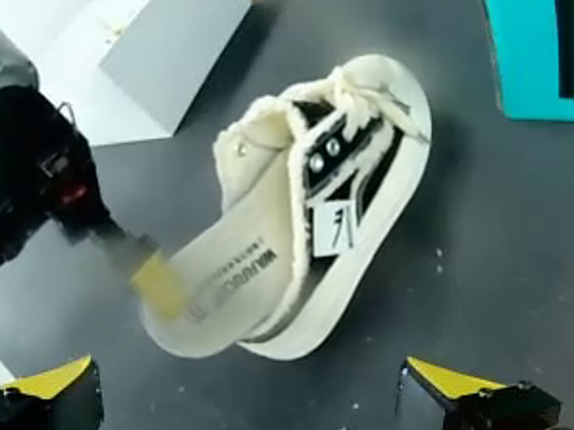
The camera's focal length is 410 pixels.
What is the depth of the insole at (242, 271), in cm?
25.8
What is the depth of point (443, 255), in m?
0.255
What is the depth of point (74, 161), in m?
0.218
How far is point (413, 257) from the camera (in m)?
0.268
